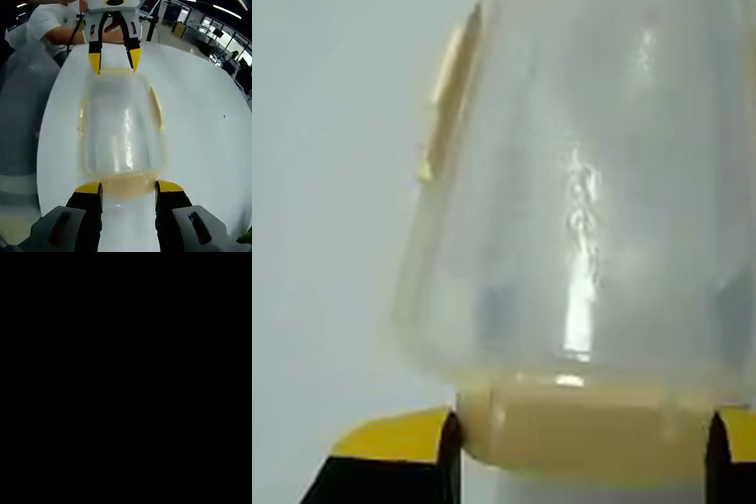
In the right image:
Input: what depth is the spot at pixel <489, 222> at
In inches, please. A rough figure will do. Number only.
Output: 9
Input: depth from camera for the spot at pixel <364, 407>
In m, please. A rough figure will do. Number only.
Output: 0.22
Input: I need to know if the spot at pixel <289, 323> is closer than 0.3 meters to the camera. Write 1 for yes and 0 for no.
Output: 1
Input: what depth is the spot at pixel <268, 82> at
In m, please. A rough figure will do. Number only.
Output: 0.33
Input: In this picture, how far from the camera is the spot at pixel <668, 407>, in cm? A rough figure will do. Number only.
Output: 12
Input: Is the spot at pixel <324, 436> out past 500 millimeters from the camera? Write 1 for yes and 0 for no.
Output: 0
